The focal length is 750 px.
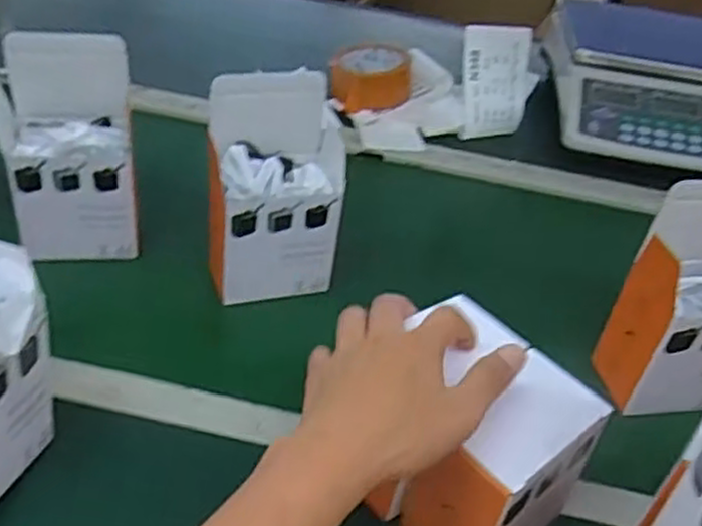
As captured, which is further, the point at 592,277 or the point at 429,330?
the point at 592,277

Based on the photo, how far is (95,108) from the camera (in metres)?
0.642

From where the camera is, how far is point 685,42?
90.2cm

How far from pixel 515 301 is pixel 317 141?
39.1 cm

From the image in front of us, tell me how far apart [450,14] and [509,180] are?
3.743 ft

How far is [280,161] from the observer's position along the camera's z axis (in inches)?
24.43

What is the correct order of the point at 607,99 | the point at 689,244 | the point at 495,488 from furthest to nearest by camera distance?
the point at 607,99 > the point at 689,244 > the point at 495,488

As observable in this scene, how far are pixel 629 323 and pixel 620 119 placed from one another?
35.9cm

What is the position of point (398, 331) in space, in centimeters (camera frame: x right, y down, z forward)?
(2.6, 3.9, 42.3)

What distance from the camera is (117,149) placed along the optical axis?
0.620 metres

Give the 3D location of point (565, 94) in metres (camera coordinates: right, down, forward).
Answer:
(0.253, -0.198, 0.889)

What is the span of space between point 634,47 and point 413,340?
2.071 ft

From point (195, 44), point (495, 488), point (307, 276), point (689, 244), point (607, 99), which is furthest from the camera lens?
point (195, 44)

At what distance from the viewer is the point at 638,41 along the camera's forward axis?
884 millimetres

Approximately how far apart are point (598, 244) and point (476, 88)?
23.2 centimetres

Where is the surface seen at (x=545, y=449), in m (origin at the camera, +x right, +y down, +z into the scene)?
(0.111, 0.106, 0.430)

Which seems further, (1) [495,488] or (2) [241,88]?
(2) [241,88]

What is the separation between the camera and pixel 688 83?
87.3 centimetres

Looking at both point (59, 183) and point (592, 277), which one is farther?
point (592, 277)

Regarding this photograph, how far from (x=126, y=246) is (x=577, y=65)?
55.7 centimetres

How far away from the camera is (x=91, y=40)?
0.613 meters

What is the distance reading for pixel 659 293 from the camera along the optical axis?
0.558 meters

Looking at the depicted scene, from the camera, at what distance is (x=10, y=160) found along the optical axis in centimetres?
60.5
